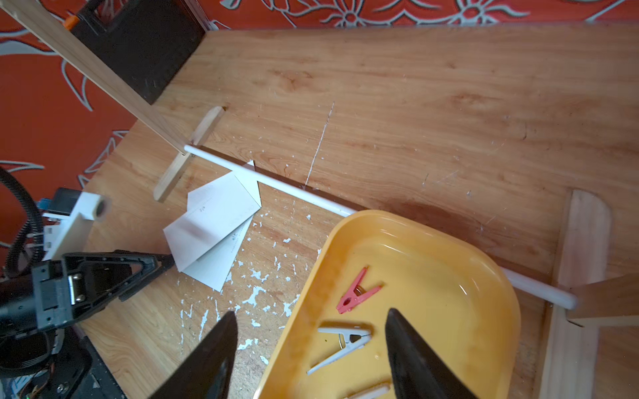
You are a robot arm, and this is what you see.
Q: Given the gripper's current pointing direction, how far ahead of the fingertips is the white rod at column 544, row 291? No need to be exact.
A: 3 in
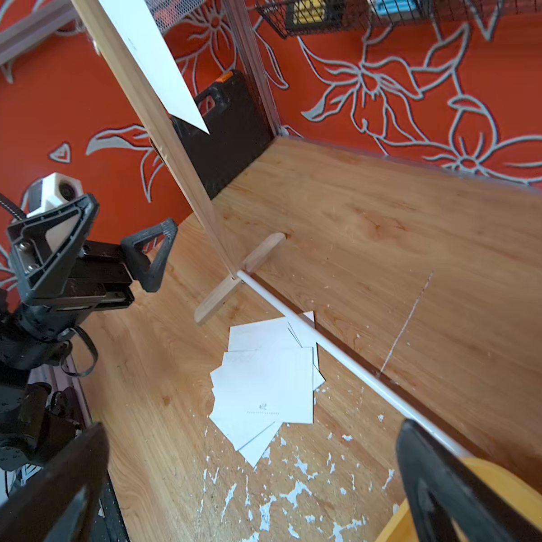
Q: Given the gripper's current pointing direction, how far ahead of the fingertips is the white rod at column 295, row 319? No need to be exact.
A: 13 in
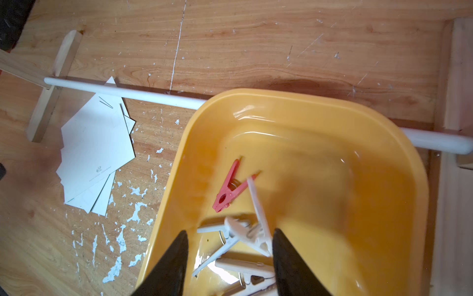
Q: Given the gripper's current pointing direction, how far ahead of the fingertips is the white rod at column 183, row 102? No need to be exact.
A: 6 in
